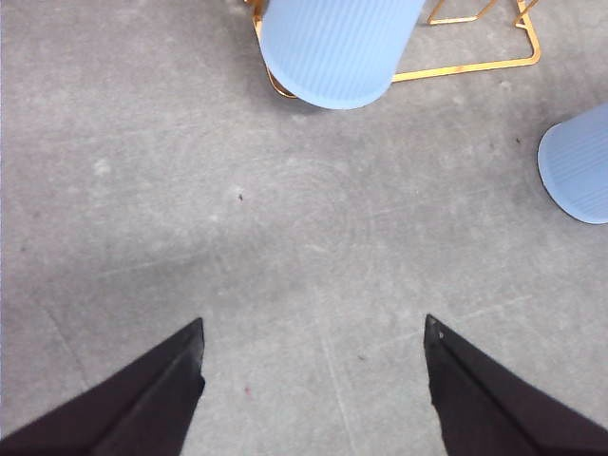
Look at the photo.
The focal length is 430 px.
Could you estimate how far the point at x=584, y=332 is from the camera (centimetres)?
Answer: Roughly 30.4 centimetres.
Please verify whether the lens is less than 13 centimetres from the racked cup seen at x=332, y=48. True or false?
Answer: False
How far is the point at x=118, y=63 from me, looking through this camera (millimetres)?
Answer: The point at x=118, y=63 sits about 272 millimetres away.
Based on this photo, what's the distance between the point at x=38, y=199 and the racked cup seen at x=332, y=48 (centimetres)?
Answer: Around 17.9 centimetres.
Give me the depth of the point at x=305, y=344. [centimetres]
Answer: Depth: 25.5 centimetres.
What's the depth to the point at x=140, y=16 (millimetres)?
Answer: It's about 285 millimetres away.
